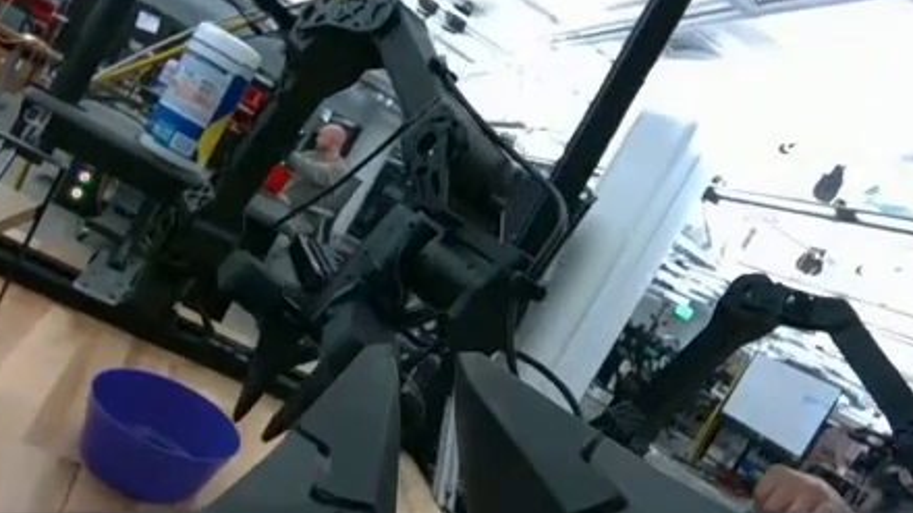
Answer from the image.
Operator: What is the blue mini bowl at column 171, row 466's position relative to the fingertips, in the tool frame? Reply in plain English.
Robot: The move that takes the tool tip to the blue mini bowl, in its own frame, is 16.1 cm to the left, 25.7 cm down and 32.0 cm forward.
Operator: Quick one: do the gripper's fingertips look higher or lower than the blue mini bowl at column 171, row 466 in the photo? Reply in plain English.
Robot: In the photo, the gripper's fingertips appear higher than the blue mini bowl at column 171, row 466.
